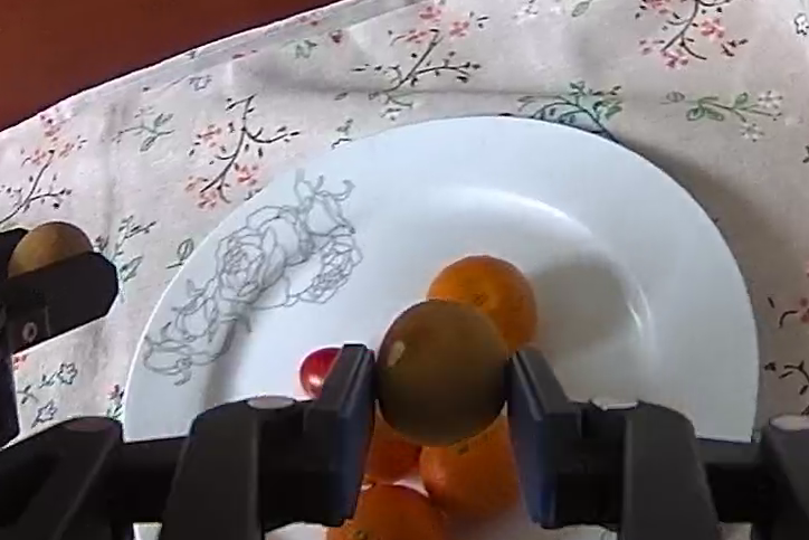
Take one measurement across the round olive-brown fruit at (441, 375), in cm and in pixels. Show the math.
True span ~ 2.5 cm
Opposite edges: (438, 445), (445, 300)
Span in the image = sqrt((445 - 438)**2 + (445 - 300)**2) = 145 px
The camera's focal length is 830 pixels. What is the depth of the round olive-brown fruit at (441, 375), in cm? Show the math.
Depth = focal length * true span / span in the image = 830 * 2.5 / 145 = 14.3 cm
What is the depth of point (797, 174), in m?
0.27
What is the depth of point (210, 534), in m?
0.07
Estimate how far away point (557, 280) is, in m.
0.27
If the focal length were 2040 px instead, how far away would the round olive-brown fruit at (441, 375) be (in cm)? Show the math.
Depth = focal length * true span / span in the image = 2040 * 2.5 / 145 = 35.2 cm
